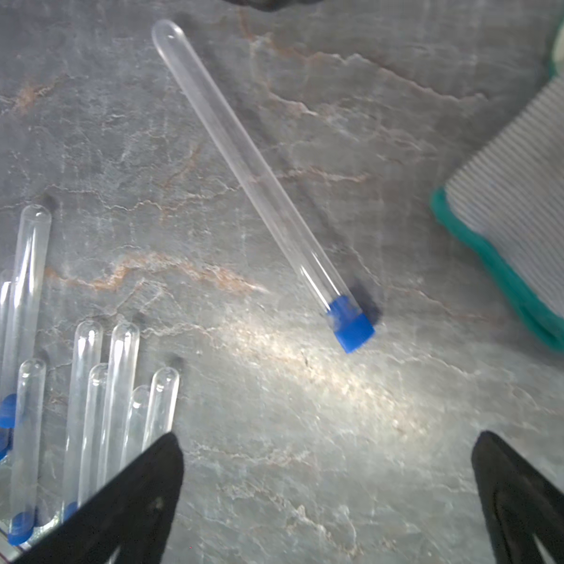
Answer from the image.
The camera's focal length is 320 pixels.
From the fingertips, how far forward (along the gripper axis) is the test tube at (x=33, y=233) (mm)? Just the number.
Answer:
125
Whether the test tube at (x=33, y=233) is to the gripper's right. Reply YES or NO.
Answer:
NO
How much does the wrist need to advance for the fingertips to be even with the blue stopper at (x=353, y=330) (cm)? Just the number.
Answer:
4.7
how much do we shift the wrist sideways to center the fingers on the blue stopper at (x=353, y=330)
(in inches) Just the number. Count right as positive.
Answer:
0.4
